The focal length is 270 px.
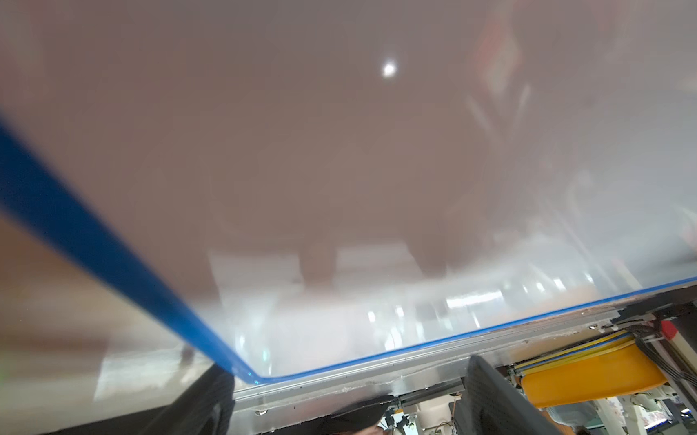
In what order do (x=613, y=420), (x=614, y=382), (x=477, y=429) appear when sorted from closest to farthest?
(x=477, y=429), (x=614, y=382), (x=613, y=420)

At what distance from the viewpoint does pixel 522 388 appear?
812 millimetres

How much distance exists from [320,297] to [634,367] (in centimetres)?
80.3

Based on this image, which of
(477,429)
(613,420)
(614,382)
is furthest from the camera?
(613,420)

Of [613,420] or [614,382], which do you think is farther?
[613,420]

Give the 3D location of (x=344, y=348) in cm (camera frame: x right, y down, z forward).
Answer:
(-0.2, 6.3, 14.3)

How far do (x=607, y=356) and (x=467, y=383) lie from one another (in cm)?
76.0

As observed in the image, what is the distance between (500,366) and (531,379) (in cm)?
15.3

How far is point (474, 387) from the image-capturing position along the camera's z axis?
8.9 centimetres

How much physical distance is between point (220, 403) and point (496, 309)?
137 mm

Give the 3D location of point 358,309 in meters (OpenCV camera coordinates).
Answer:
(0.004, 0.034, 0.109)

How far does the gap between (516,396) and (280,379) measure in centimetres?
12.9

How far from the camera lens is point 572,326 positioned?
274 mm

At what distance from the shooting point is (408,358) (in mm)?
195

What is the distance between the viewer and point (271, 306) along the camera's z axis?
92 mm

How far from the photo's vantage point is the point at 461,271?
102 mm

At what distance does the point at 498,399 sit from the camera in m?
0.075

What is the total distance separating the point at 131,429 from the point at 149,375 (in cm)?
8.2

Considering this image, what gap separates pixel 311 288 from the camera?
0.290 ft

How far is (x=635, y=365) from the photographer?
559 millimetres

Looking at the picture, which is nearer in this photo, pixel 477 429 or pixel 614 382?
pixel 477 429

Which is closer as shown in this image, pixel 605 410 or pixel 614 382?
pixel 614 382

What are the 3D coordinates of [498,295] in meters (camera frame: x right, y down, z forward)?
(0.072, 0.035, 0.132)
